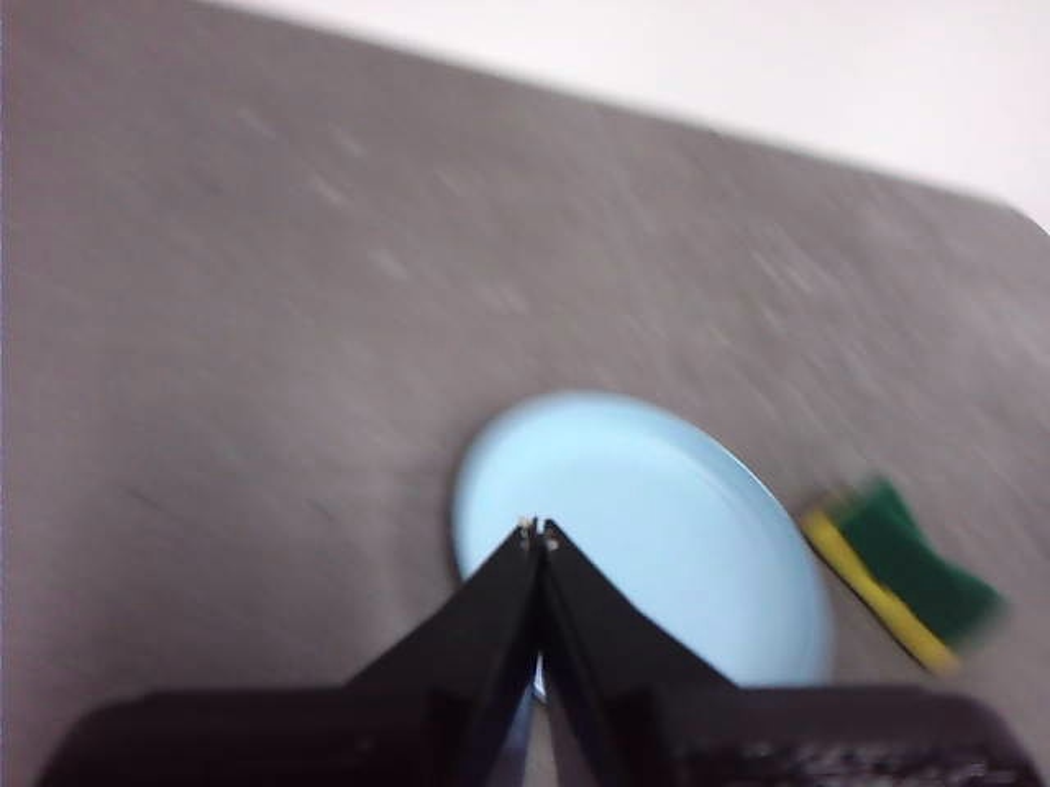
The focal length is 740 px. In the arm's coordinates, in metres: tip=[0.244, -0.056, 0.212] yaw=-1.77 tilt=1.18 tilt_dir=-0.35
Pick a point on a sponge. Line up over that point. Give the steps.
Sponge: pixel (931, 602)
Spot straight below the gripper: below the image
Offset right in the image ~ 0.309 m
Offset up in the image ~ 0.159 m
Image right, in the arm's axes = (cos(yaw), sin(yaw)) = (cos(-1.77), sin(-1.77)) = (-0.198, -0.980)
Image up, in the arm's axes = (-sin(yaw), cos(yaw)) = (0.980, -0.198)
Move = offset right * image right + offset up * image up = 0.309 * (-0.198, -0.980) + 0.159 * (0.980, -0.198) = (0.095, -0.334) m
Goal = tip + move = (0.244, -0.056) + (0.095, -0.334) = (0.339, -0.390) m
Length of the move = sqrt(0.095**2 + (-0.334)**2) = 0.347 m
Lined up before moving (within 0.02 m)? 0.347 >= 0.02, so no
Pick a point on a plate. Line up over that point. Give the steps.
Plate: pixel (658, 504)
Spot straight below the gripper: below the image
Offset right in the image ~ 0.143 m
Offset up in the image ~ 0.191 m
Image right, in the arm's axes = (cos(yaw), sin(yaw)) = (cos(-1.77), sin(-1.77)) = (-0.198, -0.980)
Image up, in the arm's axes = (-sin(yaw), cos(yaw)) = (0.980, -0.198)
Move = offset right * image right + offset up * image up = 0.143 * (-0.198, -0.980) + 0.191 * (0.980, -0.198) = (0.159, -0.178) m
Goal = tip + move = (0.244, -0.056) + (0.159, -0.178) = (0.403, -0.234) m
Length of the move = sqrt(0.159**2 + (-0.178)**2) = 0.239 m
Lined up before moving (within 0.02 m)? 0.239 >= 0.02, so no
